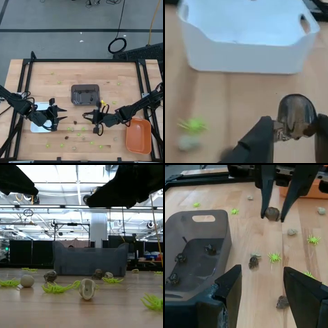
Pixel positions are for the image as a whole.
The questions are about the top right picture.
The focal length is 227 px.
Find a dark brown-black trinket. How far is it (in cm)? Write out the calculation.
Position in the image: (295, 115)
Edges: (295, 94), (295, 139)
Apparent size = 139 − 94 = 45 px
Real size ≈ 2.1 cm
Depth = focal length × real size / apparent size = 227 × 2.1 / 45 = 10.6 cm
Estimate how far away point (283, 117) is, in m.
0.10
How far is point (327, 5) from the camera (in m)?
0.57
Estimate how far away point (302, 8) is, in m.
0.39
